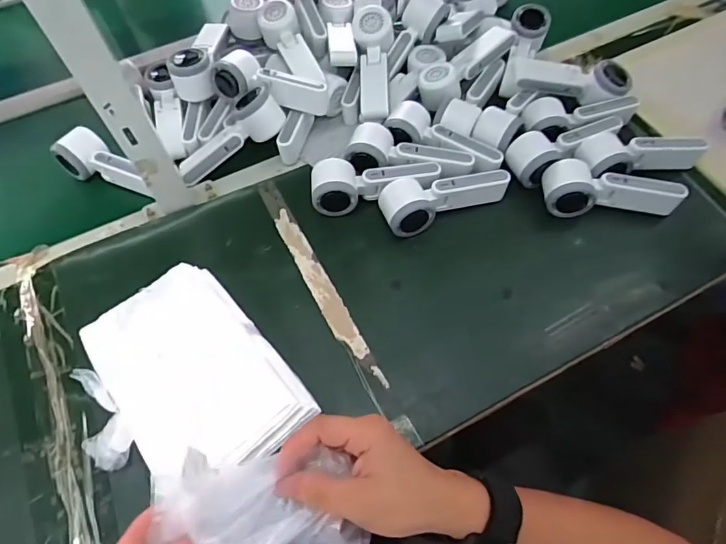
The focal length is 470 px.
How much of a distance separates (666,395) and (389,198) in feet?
3.114

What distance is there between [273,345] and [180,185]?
270mm

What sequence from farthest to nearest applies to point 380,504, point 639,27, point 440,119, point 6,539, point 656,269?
1. point 639,27
2. point 440,119
3. point 656,269
4. point 6,539
5. point 380,504

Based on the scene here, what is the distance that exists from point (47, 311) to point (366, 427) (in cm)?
44.2

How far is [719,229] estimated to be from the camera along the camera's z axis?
0.603m

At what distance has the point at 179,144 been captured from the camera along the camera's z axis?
688mm

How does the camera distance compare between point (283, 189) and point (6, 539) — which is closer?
point (6, 539)

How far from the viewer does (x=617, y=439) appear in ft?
3.646

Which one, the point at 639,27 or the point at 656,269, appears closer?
the point at 656,269

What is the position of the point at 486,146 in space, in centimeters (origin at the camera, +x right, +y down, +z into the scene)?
(16.8, -17.0, 64.0)

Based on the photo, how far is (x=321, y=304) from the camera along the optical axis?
0.561 meters

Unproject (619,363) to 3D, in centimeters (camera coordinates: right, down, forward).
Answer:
(68.2, 24.3, 125.5)

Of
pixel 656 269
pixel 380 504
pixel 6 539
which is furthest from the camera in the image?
pixel 656 269

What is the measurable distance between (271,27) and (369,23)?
14.5 centimetres

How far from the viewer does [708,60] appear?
81.1cm

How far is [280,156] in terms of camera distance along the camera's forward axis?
664 millimetres

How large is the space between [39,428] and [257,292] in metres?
0.267

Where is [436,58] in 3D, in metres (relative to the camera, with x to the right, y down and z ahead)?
(0.110, -0.317, 0.702)

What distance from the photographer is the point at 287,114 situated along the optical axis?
0.665m

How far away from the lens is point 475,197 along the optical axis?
24.31 inches

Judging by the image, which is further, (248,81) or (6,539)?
(248,81)

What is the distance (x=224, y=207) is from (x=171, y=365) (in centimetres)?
23.4

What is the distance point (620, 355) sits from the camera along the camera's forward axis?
125.9cm
